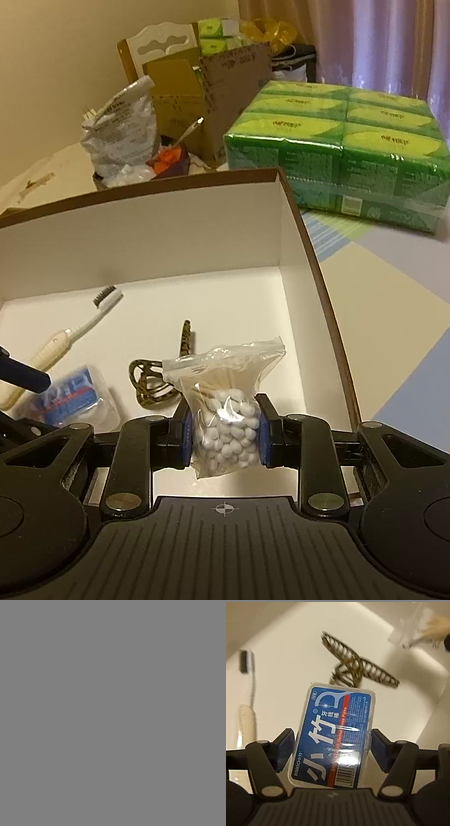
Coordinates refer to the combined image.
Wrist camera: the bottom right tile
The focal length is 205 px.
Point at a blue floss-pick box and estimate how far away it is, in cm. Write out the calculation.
Position in the image: (333, 735)
Edges: (298, 730), (369, 747)
Size in pixels = √((369 − 298)² + (747 − 730)²) = 73 px
Real size ≈ 5.1 cm
Distance from the camera = focal length × real size ÷ size in pixels = 205 × 5.1 ÷ 73 = 14.3 cm
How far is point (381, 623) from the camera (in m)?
0.279
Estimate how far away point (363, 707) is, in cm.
14.5
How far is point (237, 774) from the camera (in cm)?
17.2
